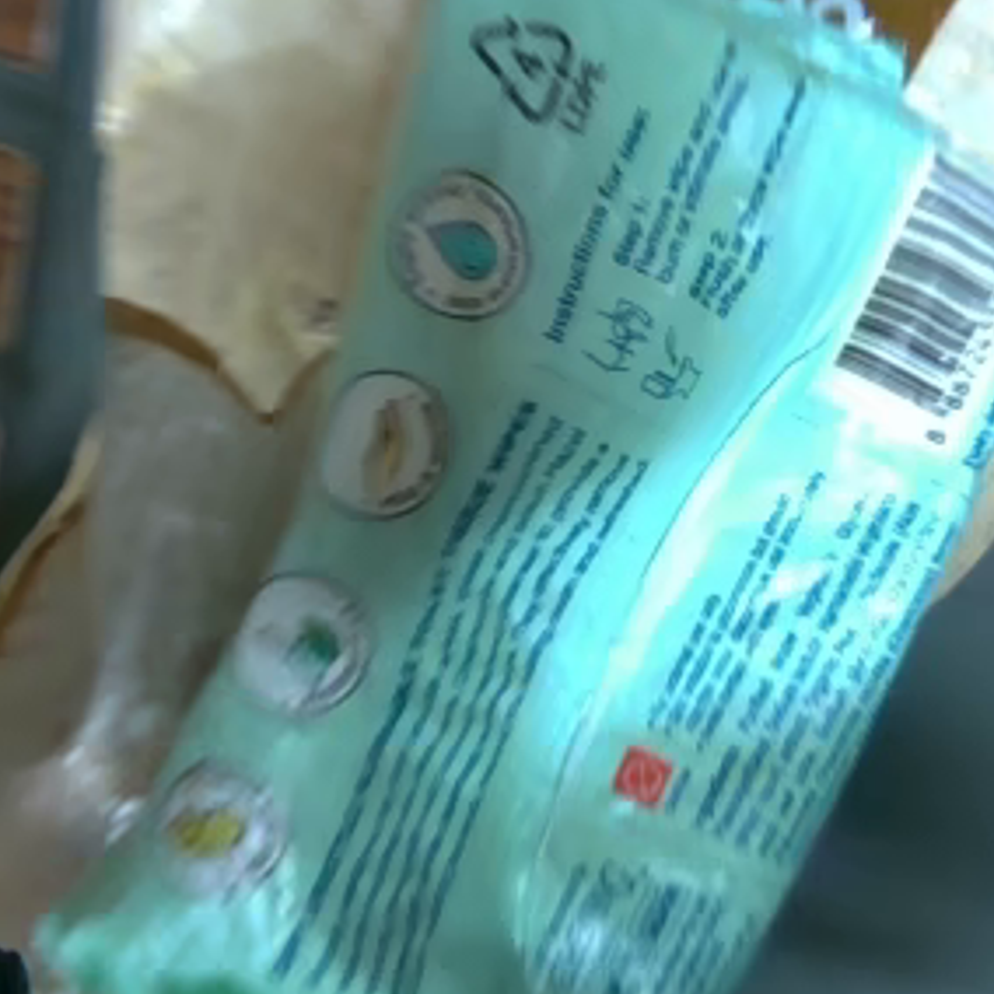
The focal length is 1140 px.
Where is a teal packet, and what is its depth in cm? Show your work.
Location: (439, 890)
Edge pixels: (316, 466), (879, 698)
Span in the image = sqrt((879 - 316)**2 + (698 - 466)**2) = 609 px
Real span ~ 6.2 cm
Depth = focal length * real span / span in the image = 1140 * 6.2 / 609 = 11.6 cm
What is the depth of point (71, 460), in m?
0.157
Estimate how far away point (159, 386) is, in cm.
12.6
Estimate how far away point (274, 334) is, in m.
0.118
